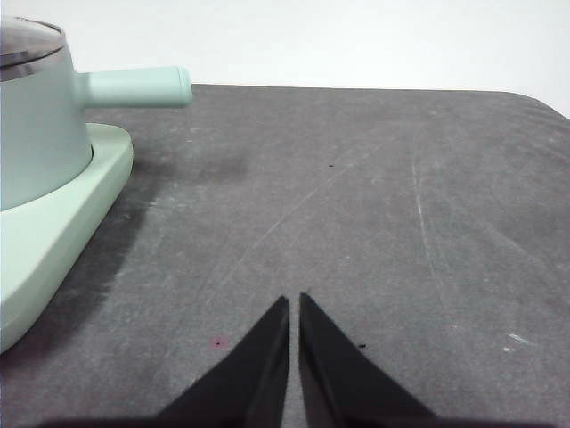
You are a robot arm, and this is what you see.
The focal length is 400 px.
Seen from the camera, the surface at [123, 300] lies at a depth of 27.5 centimetres.
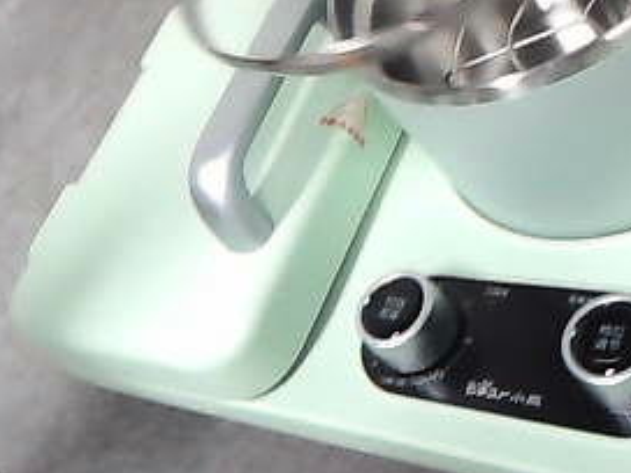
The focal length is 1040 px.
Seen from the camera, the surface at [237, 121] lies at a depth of 41.1 centimetres.
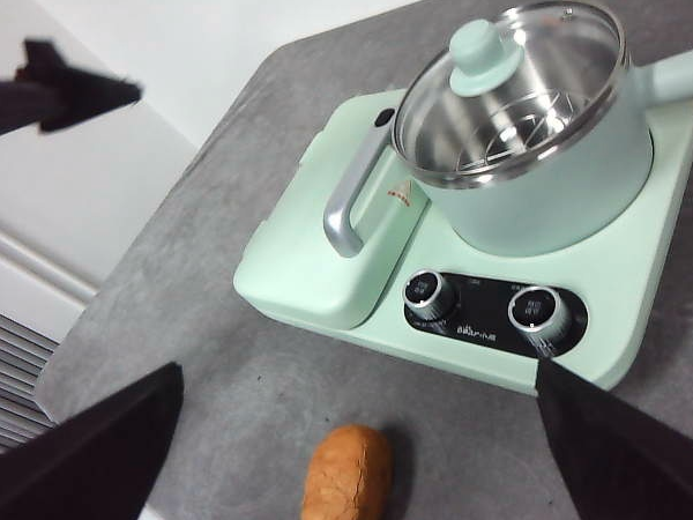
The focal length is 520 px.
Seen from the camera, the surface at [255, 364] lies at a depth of 55.6 centimetres.
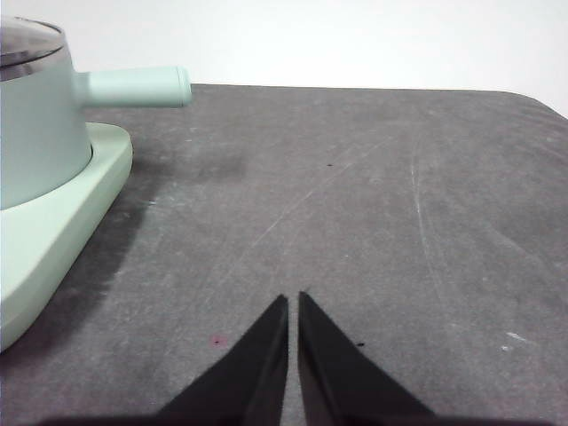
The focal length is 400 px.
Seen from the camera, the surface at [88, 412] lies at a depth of 21.0 centimetres.
